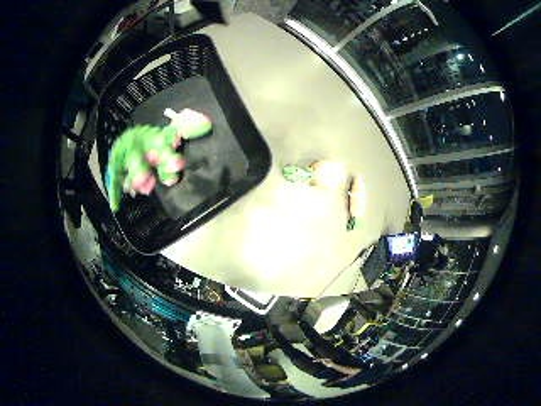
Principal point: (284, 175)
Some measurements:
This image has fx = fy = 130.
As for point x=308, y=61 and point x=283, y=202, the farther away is point x=308, y=61.
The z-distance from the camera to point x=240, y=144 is 30.0 cm.
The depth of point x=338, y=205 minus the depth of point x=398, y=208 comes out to -29.8 cm.
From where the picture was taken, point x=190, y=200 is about 24.2 cm away.
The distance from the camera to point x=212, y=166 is 27.2 cm.
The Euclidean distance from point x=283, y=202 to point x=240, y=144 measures 19.1 cm.
